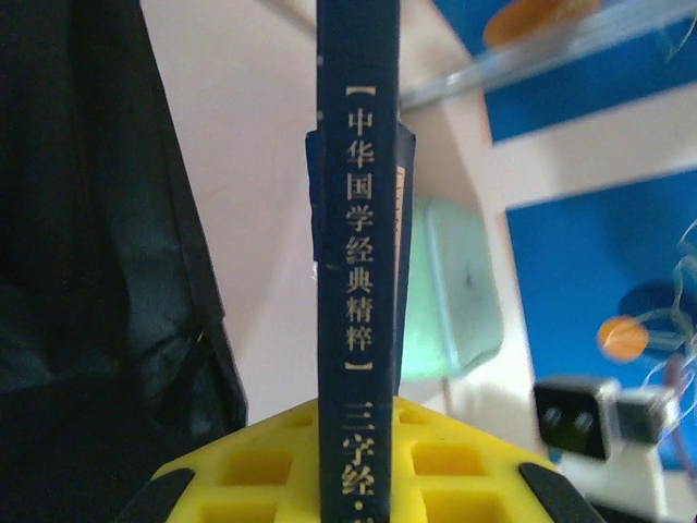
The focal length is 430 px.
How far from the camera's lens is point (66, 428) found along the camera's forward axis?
17.9 cm

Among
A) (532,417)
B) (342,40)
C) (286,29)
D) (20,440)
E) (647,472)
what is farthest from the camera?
(532,417)

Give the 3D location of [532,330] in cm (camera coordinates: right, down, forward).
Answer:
(29.6, 11.6, 69.1)

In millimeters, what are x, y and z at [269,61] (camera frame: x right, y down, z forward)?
(-85, -209, 451)

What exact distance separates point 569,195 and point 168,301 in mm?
635

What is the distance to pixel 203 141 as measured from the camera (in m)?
0.352

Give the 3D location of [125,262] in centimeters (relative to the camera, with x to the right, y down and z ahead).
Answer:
(-11.2, 0.2, 21.3)

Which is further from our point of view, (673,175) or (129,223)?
(673,175)

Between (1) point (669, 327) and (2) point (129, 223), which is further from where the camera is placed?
(1) point (669, 327)

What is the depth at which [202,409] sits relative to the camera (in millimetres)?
226

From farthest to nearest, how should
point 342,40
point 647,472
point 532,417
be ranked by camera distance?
point 532,417 → point 647,472 → point 342,40

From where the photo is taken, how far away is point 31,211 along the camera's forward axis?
0.171 meters

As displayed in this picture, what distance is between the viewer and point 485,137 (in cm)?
73.2

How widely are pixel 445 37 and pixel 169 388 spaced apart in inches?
24.72

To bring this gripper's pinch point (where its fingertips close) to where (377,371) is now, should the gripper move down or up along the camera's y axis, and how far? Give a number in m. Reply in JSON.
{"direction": "up", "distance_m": 0.022}

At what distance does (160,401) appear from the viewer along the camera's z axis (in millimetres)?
217

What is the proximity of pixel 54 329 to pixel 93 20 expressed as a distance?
13.8cm

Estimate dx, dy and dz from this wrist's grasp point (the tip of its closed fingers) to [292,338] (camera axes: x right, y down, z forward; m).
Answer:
(-0.055, 0.040, 0.308)

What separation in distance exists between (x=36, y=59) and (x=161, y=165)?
0.209 ft

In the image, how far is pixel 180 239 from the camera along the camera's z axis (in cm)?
22.5

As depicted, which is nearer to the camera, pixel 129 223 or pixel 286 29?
pixel 129 223

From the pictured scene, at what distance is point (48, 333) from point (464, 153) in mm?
696

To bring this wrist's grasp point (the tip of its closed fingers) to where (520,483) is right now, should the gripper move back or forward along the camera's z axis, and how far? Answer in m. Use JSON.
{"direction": "back", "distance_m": 0.034}

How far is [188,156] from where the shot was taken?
1.102ft

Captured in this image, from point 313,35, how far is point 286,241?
29.1 centimetres

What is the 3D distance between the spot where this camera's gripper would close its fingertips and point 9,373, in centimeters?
15.0

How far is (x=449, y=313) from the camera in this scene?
51.0 centimetres
